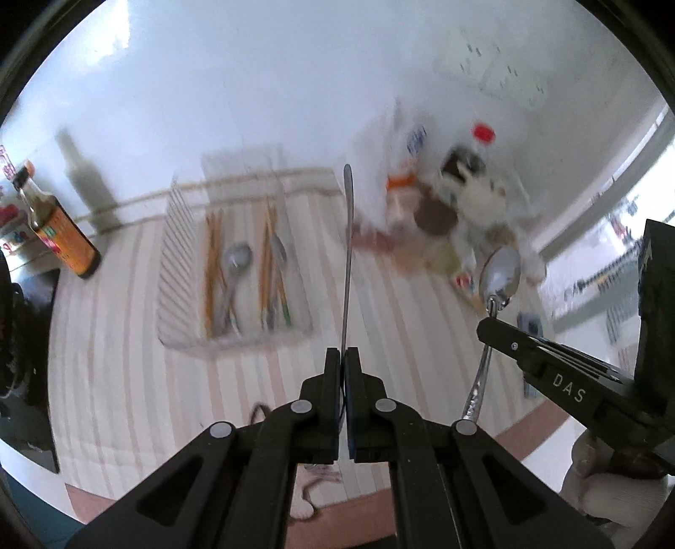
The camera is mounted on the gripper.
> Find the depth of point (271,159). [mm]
345 millimetres
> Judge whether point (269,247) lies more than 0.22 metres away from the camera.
Yes
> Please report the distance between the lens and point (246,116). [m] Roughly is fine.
0.27 metres
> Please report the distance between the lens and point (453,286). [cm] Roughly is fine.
39 centimetres
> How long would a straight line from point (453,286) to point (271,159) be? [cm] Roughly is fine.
35 centimetres
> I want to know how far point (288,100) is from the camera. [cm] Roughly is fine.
26 centimetres
